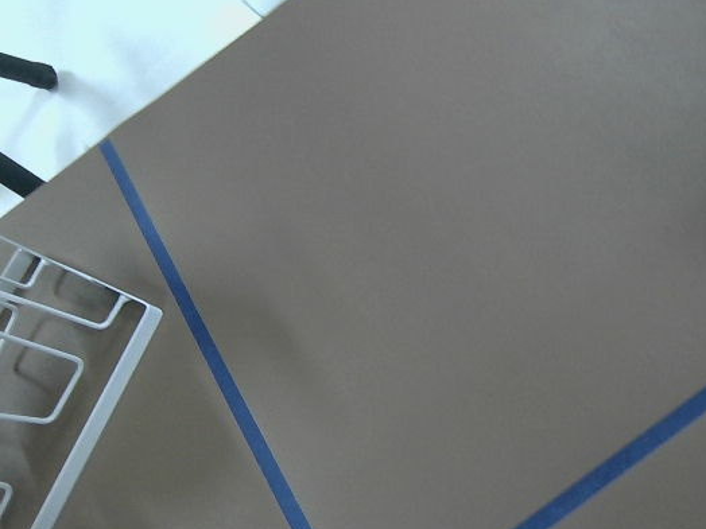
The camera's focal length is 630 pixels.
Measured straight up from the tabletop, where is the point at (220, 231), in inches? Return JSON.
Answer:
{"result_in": 0.0}
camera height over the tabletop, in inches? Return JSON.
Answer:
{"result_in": 13.2}
